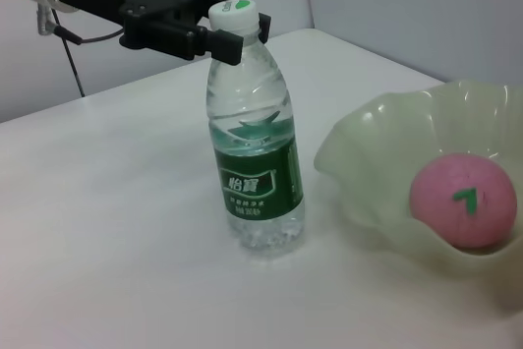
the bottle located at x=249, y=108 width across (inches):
2.3
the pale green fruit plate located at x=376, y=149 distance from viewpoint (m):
0.491
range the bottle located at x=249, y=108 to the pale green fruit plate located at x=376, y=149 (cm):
14.5
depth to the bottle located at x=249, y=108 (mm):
397
